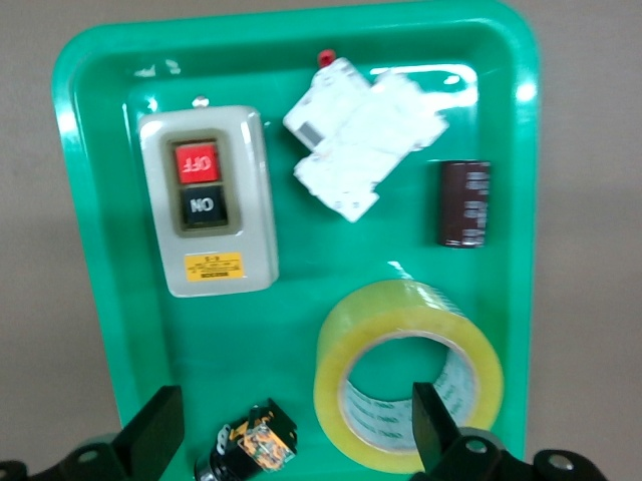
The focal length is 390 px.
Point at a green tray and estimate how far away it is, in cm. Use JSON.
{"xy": [237, 350], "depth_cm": 27.0}
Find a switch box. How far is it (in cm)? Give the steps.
Location: (204, 154)
Opposite edges: (198, 109), (222, 294)
Size in the image = sqrt((222 - 198)**2 + (294 - 109)**2) = 187 px
Actual size ~ 9.5 cm
Depth = focal length * actual size / size in the image = 390 * 9.5 / 187 = 19.8 cm
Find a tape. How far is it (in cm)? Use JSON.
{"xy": [371, 430], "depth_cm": 24.6}
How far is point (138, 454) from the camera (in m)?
0.116
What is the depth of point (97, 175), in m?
0.218
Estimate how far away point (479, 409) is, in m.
0.230
